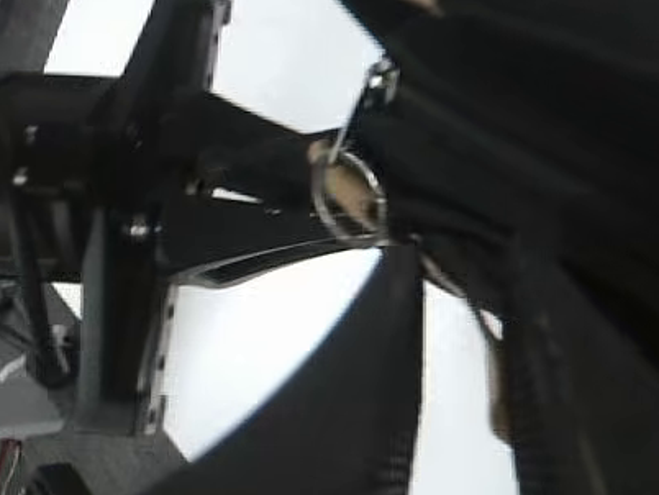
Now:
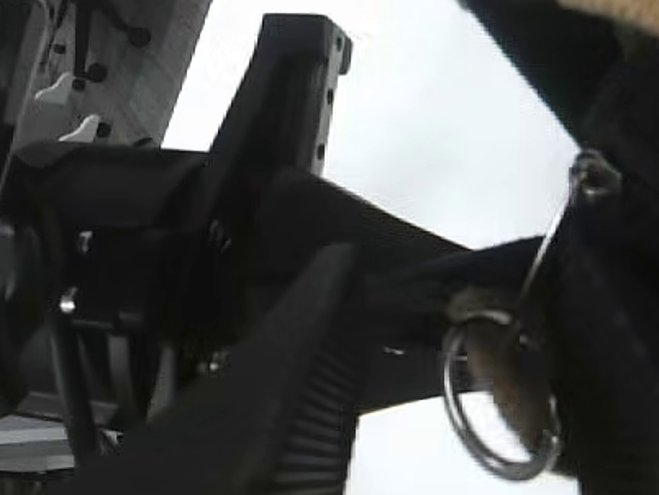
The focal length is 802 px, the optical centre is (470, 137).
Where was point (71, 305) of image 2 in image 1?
[23, 179]
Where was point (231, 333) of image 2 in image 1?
[146, 202]
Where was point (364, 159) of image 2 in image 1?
hidden
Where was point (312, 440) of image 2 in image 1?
on the gripper
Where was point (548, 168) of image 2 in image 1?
hidden
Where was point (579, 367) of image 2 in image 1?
on the gripper
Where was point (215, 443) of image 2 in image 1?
on the gripper
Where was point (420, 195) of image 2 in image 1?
hidden
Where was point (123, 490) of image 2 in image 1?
on the gripper
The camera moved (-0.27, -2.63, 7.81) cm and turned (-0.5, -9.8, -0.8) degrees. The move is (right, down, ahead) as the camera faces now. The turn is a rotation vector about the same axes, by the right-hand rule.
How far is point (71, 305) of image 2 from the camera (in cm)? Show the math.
Match in image 1: (23, 179)
Lens distortion: small
Without the rotation = (23, 179) rotated by (0.5, 9.8, 0.8) degrees = (188, 164)
Disparity in y = 164 − 305 = -141 px
Pixels from centre = 164 − 137 = 27 px
Depth = (focal length × move down − pixels from centre × move ahead) / disparity = (802 × (-2.63) − 27 × 7.81) / (-141) = (-2109.26 − 210.87) / (-141) = -2320.13 / (-141) = 16.5 cm
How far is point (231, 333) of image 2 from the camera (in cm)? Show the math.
Match in image 1: (146, 202)
Lens distortion: small
Without the rotation = (146, 202) rotated by (0.5, 9.8, 0.8) degrees = (296, 188)
Disparity in y = 188 − 333 = -145 px
Pixels from centre = 188 − 137 = 51 px
Depth = (focal length × move down − pixels from centre × move ahead) / disparity = (802 × (-2.63) − 51 × 7.81) / (-145) = (-2109.26 − 398.31) / (-145) = -2507.57 / (-145) = 17.3 cm
